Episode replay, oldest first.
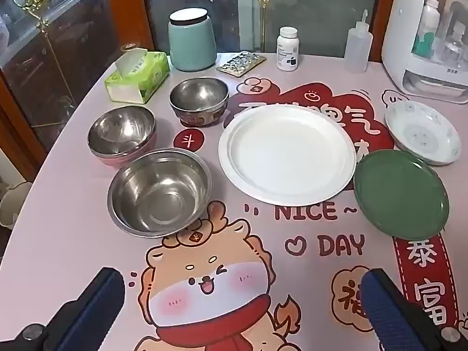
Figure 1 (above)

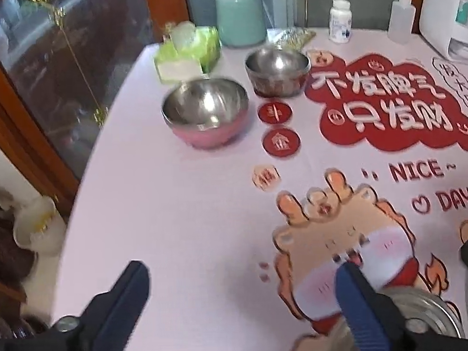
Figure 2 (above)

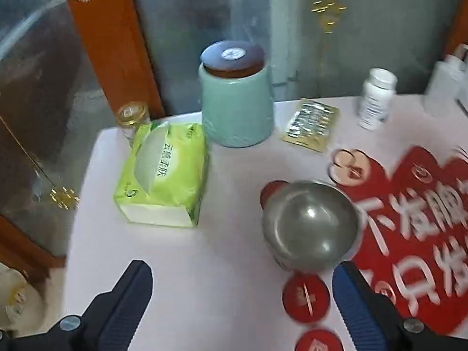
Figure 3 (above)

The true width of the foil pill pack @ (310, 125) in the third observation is 72 millimetres.
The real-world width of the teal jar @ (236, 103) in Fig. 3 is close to 100 millimetres.
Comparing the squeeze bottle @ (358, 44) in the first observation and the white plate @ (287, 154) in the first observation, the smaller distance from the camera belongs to the white plate.
